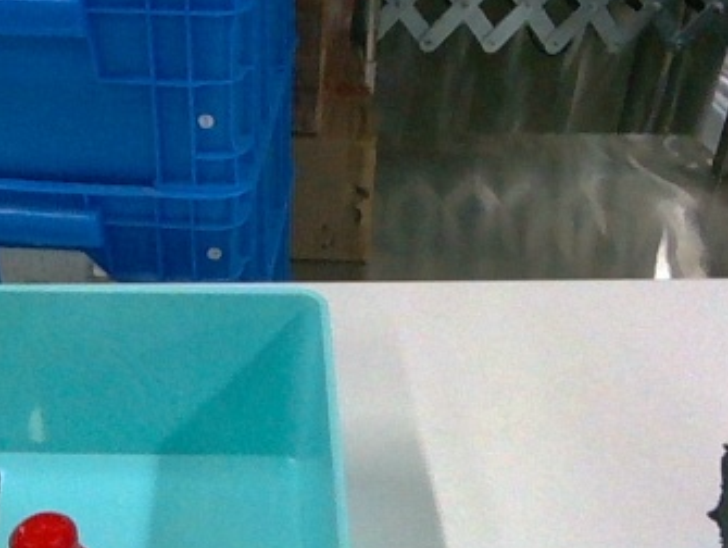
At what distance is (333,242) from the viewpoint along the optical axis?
1.119 meters

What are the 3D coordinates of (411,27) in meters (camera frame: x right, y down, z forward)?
(0.077, -0.415, 1.471)

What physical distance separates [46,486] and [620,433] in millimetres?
311

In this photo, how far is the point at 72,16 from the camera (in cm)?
54.3

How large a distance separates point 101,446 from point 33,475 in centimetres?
3.6

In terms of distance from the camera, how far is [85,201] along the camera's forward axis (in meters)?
0.624

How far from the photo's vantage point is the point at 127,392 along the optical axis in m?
0.426

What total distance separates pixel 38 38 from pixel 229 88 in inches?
5.22

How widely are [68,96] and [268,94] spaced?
0.195 meters

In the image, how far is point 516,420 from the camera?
0.506 meters

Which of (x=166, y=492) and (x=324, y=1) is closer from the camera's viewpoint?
(x=166, y=492)

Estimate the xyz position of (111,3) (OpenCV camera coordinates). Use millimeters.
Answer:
(-165, -177, 554)

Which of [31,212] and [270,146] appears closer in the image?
[31,212]

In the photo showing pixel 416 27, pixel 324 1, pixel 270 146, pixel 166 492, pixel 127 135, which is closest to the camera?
pixel 166 492

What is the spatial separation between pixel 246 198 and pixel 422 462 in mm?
261

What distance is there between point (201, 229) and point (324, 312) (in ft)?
0.863

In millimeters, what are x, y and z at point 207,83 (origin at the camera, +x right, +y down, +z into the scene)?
(-107, -129, 584)

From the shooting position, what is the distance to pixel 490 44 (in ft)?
4.963

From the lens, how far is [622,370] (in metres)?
0.557

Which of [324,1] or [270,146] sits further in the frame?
[324,1]

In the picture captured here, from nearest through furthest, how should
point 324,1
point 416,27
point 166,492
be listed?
point 166,492
point 324,1
point 416,27

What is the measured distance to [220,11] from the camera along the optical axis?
560 millimetres

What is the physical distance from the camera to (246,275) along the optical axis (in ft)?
2.279
